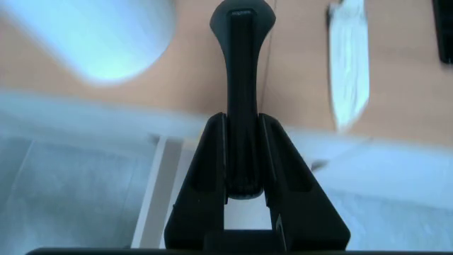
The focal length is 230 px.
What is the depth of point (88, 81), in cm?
31.5
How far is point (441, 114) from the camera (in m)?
0.263
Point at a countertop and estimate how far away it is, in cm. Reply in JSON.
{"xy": [282, 71], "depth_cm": 29.9}
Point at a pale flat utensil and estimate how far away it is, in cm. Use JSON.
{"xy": [349, 64], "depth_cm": 28.2}
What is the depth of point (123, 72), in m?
0.280
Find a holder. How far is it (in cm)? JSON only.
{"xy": [107, 35], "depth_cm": 22.5}
